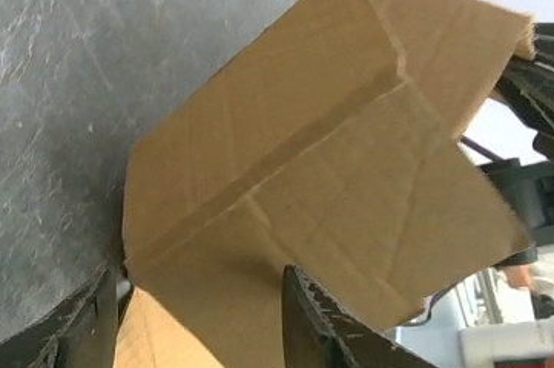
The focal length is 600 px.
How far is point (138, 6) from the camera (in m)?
0.255
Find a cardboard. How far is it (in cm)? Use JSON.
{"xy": [313, 157], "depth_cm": 14.4}
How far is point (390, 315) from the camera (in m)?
0.173
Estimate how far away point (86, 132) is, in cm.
20.7
